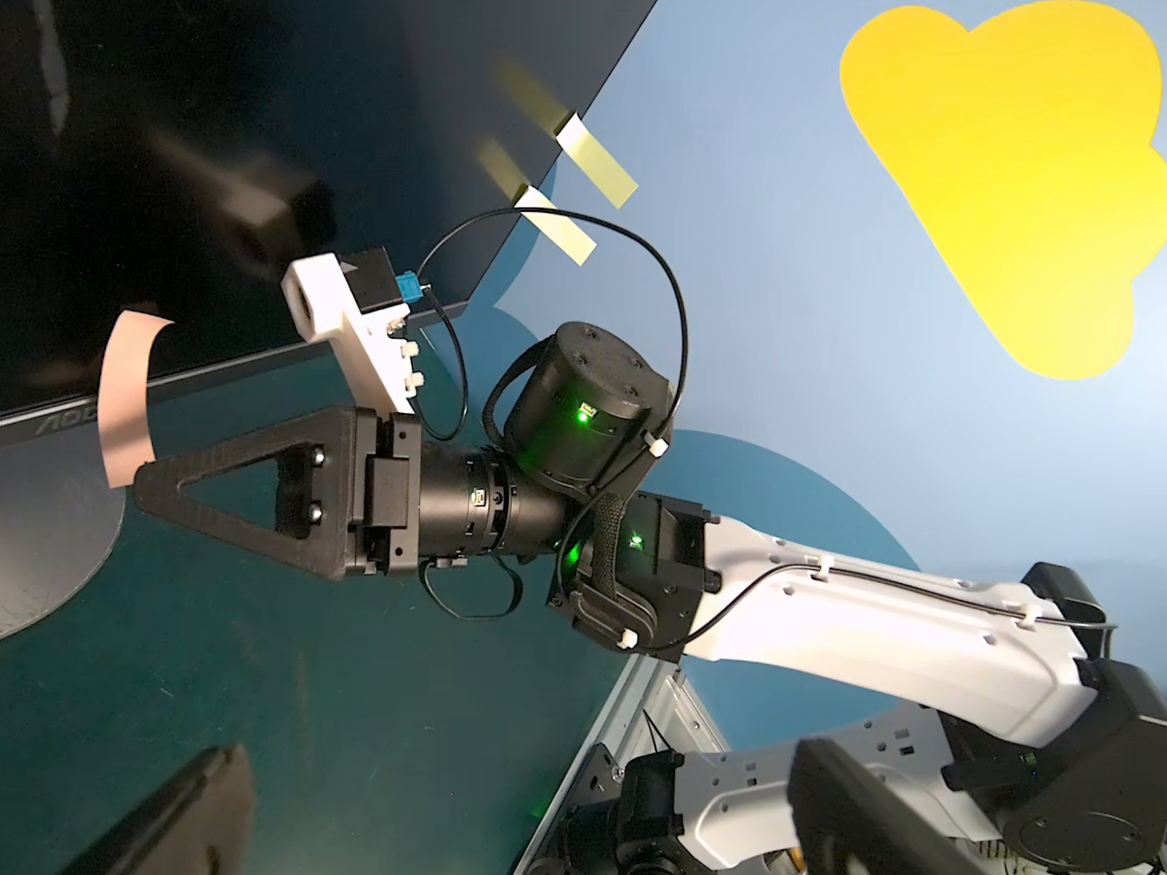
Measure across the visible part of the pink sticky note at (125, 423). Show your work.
Physical size ≈ 6.8 cm
Edges: (118, 486), (139, 313)
Size in the image = √((139 − 118)² + (486 − 313)²) = 174 px
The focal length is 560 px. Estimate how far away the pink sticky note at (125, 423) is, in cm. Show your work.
Distance = focal length × physical size / size in the image = 560 × 6.8 / 174 = 21.9 cm
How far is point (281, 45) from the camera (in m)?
0.173
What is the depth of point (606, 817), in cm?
50.4
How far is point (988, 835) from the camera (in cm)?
30.5
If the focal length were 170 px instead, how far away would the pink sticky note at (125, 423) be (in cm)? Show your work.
Distance = focal length × physical size / size in the image = 170 × 6.8 / 174 = 6.6 cm
